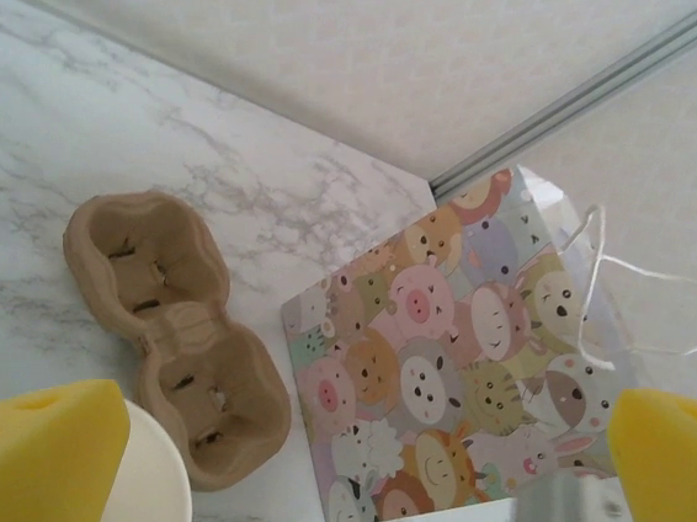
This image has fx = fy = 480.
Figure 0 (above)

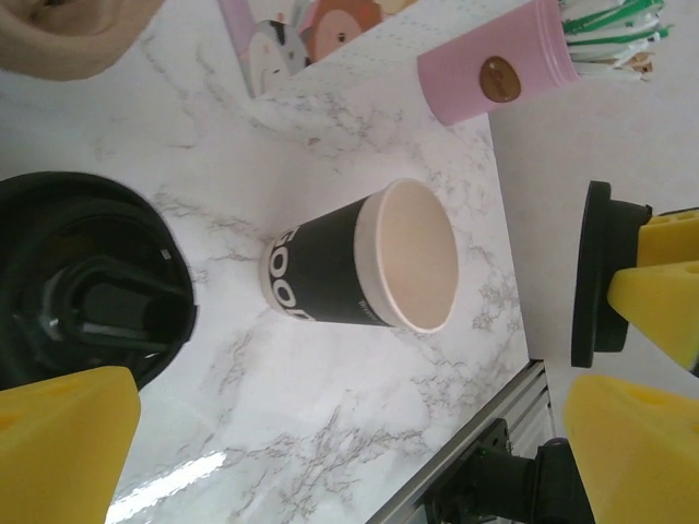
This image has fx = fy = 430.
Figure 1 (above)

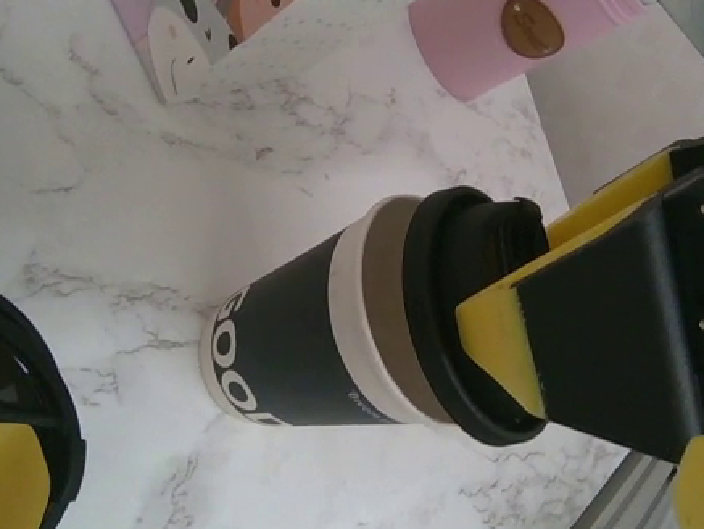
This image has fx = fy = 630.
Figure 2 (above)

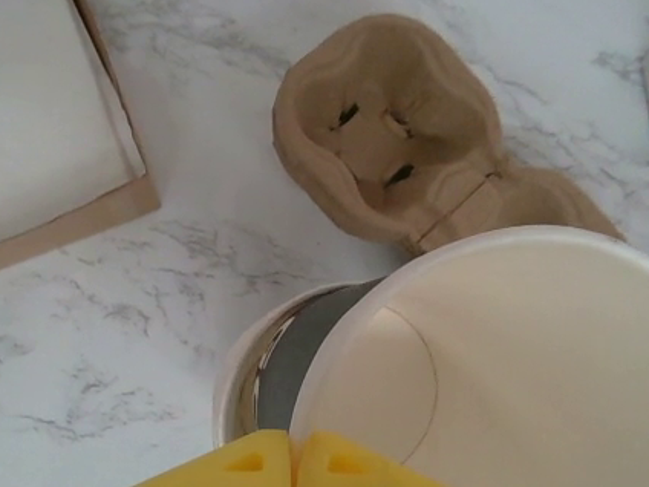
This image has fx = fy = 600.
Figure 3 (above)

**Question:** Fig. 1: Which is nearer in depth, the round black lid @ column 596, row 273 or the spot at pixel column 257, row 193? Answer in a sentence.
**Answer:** It looks like the round black lid @ column 596, row 273 is nearer.

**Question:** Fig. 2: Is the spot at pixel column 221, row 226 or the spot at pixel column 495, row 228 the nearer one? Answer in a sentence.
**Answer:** It looks like the spot at pixel column 495, row 228 is nearer.

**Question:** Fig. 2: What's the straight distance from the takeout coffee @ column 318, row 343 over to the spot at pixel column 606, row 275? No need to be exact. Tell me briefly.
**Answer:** Straight line: 4 inches.

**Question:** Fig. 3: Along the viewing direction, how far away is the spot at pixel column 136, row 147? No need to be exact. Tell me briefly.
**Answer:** Roughly 12 inches.

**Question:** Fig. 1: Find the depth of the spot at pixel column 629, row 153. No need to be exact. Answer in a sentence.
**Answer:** It's roughly 24 inches from the lens.

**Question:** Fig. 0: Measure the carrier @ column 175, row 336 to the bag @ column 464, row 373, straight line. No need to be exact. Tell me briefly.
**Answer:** Close to 8 inches.

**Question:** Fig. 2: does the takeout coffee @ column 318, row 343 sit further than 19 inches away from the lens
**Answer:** no

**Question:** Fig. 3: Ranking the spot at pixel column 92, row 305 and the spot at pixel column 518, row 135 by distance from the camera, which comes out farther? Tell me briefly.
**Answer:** Probably the spot at pixel column 518, row 135.

